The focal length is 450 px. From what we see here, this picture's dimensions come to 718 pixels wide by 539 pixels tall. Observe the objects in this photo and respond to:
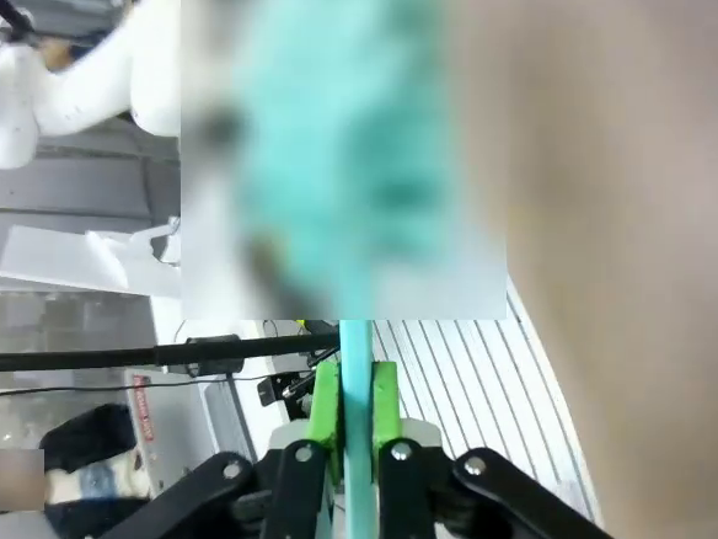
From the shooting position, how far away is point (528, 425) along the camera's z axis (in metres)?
0.388

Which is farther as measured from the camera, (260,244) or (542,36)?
(542,36)

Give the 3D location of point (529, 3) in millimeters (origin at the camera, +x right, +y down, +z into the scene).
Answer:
(177, -274, 378)

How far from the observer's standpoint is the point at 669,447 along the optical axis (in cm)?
28.1

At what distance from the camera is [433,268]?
126mm

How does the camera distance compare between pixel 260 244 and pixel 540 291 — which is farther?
pixel 540 291

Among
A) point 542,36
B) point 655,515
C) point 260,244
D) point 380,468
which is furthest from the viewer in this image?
point 542,36

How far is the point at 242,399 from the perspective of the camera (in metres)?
0.837

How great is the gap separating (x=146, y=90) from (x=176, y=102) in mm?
46

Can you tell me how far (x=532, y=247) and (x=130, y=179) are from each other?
3770 mm

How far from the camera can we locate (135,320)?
123.12 inches

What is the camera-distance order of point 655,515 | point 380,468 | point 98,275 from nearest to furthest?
point 380,468
point 655,515
point 98,275

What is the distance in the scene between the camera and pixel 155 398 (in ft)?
2.841

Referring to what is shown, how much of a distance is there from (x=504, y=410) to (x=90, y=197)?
3.615 m

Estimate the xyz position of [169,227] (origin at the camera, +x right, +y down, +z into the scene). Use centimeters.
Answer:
(-47.9, -10.8, 105.0)

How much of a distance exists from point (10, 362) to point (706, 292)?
0.604 metres

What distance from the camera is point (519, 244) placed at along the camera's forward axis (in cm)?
40.1

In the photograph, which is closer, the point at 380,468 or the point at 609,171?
the point at 380,468

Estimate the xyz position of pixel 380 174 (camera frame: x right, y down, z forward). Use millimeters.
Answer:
(6, -27, 122)

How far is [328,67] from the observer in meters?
0.121

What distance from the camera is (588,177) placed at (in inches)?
13.69

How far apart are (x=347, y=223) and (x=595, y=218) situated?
301 mm

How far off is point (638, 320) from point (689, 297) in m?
0.048
